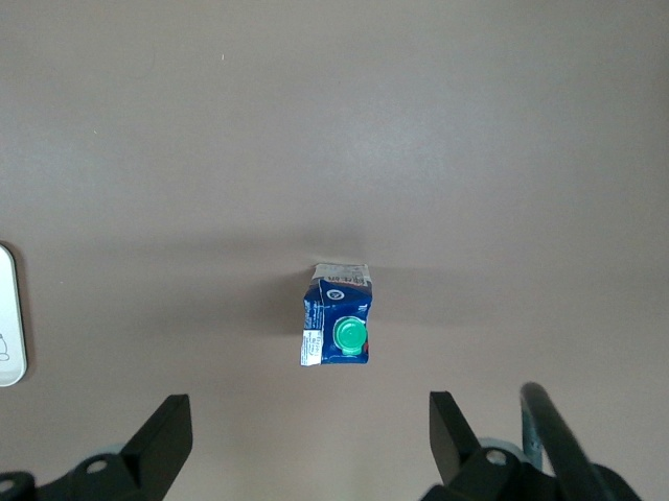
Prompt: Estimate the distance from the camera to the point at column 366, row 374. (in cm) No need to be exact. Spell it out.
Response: sixty-one centimetres

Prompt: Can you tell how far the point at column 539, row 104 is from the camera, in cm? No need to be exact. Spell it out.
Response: fifty-five centimetres

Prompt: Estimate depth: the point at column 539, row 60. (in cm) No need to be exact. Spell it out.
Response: fifty-four centimetres

